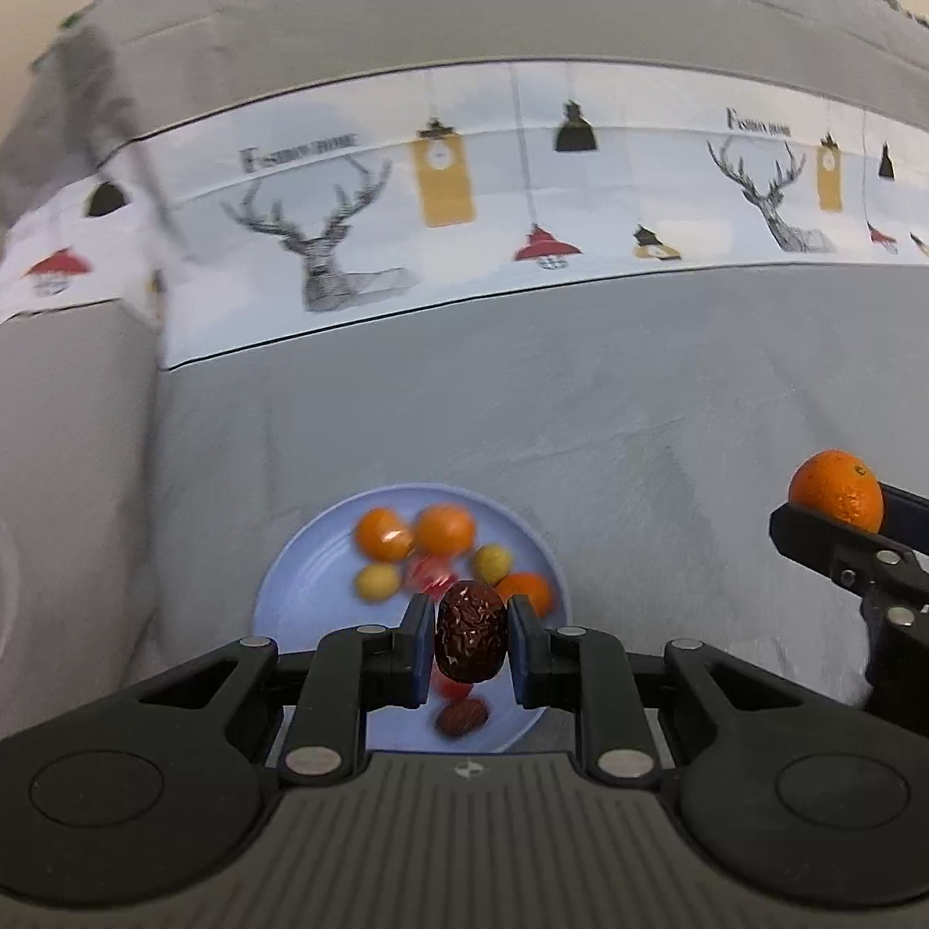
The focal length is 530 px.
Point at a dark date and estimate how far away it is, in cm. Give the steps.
Location: (471, 640)
Endpoints: (470, 581), (470, 683)
Apparent size = 683 - 581 = 102 px
True size ≈ 2.8 cm
Distance = focal length · true size / apparent size = 530 · 2.8 / 102 = 14.5 cm
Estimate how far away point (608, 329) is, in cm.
50.1
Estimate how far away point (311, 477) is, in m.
0.410
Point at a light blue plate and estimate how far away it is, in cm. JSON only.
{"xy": [308, 598], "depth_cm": 34.1}
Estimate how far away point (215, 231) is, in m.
0.511
